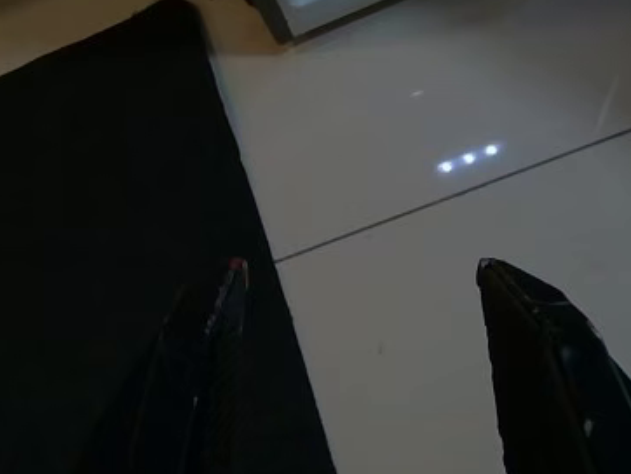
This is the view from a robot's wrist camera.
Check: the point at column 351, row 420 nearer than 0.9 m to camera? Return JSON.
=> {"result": true}
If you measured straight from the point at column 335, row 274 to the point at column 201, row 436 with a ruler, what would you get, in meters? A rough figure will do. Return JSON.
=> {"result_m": 0.55}
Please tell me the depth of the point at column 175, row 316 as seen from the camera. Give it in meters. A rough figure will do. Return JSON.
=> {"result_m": 0.09}
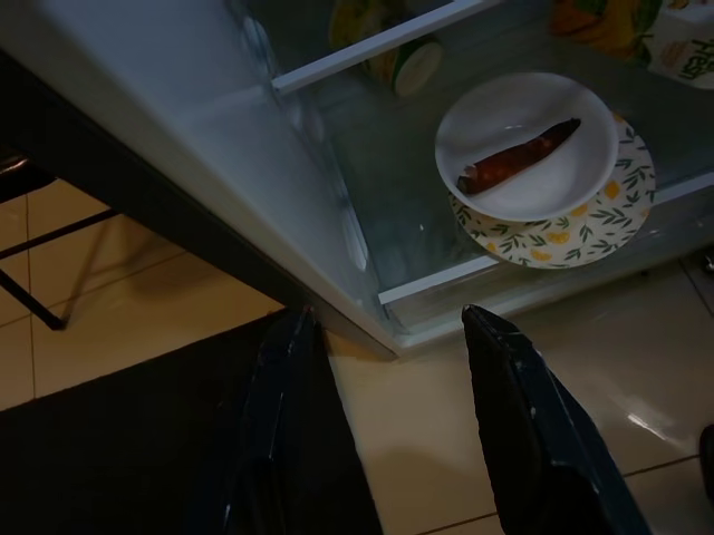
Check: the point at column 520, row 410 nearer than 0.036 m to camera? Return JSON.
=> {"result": false}
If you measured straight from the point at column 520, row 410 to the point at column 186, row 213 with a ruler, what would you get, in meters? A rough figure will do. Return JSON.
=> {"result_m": 0.10}
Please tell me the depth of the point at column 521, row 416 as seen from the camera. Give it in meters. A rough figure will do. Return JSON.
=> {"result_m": 0.07}
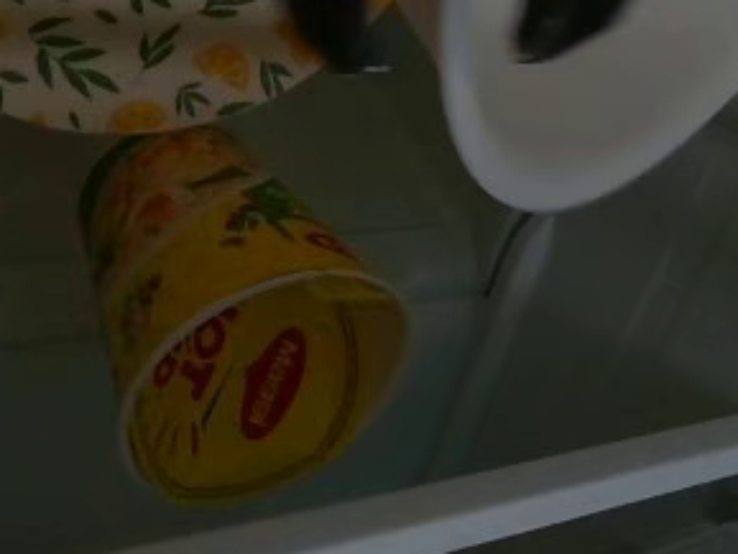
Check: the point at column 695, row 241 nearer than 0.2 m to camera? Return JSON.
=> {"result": false}
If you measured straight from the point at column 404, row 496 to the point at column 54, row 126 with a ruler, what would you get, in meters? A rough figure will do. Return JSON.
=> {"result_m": 0.14}
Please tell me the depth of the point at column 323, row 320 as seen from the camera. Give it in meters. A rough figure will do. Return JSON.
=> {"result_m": 0.23}
